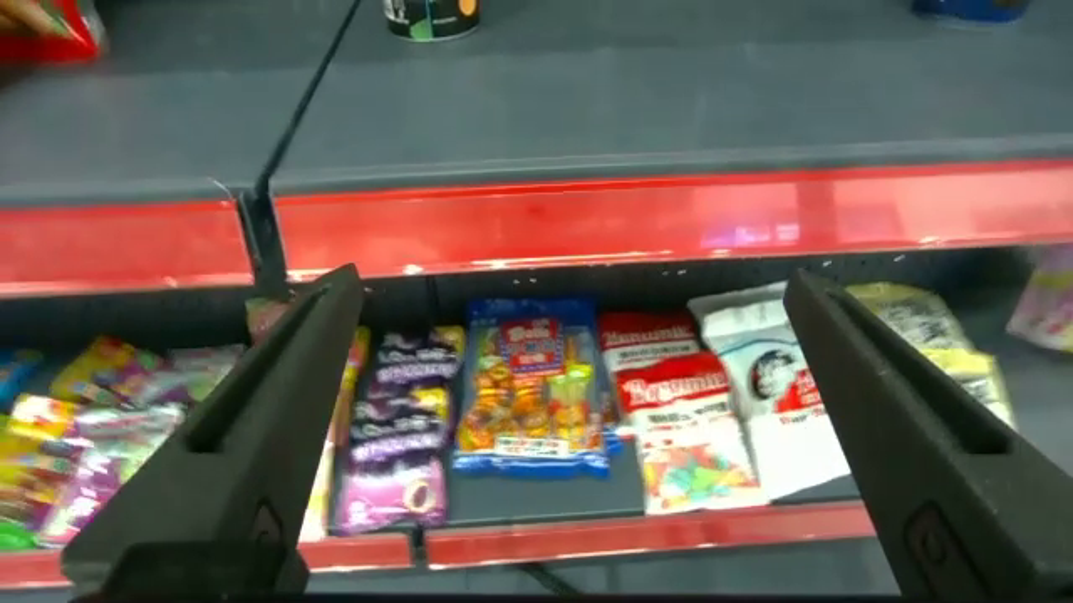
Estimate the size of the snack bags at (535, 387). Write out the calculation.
Actual size ~ 16.2 cm
Edge pixels: (466, 384), (608, 392)
Size in pixels = sqrt((608 - 466)**2 + (392 - 384)**2) = 142 px
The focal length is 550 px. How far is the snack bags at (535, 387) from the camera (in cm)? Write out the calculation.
Distance from the camera = focal length * actual size / size in pixels = 550 * 16.2 / 142 = 62.7 cm
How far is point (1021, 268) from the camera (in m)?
0.686
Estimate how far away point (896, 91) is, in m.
0.298
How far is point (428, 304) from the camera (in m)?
0.696
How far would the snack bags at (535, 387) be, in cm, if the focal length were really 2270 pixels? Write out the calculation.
Distance from the camera = focal length * actual size / size in pixels = 2270 * 16.2 / 142 = 259.0 cm
